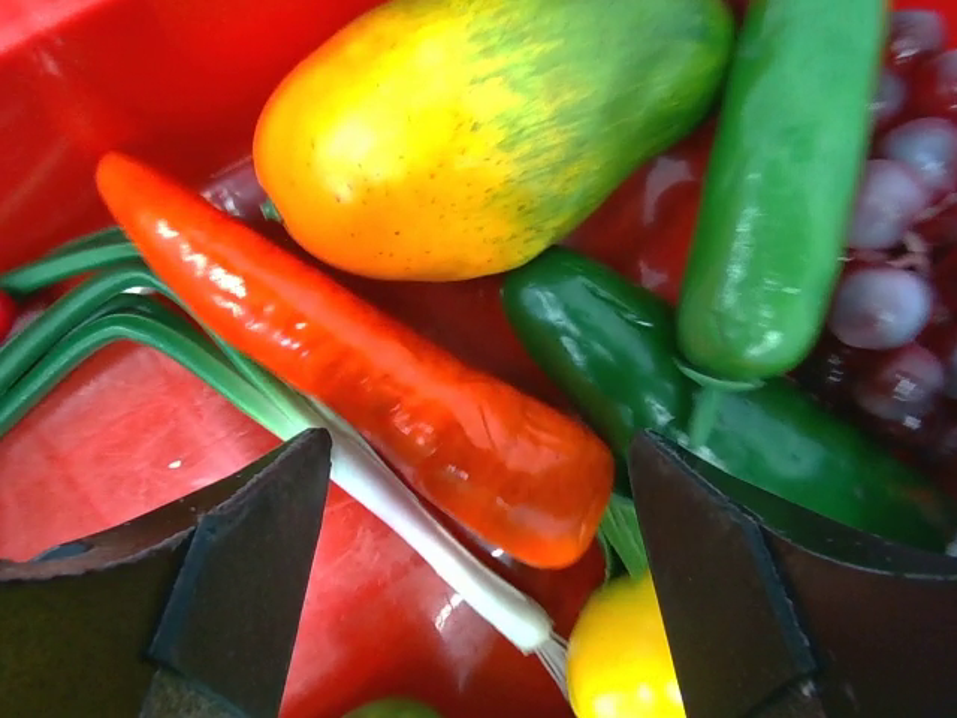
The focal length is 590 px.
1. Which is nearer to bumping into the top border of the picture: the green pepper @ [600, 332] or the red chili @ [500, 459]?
The green pepper.
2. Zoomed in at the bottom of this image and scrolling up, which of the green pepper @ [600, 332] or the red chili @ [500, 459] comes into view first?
The red chili.
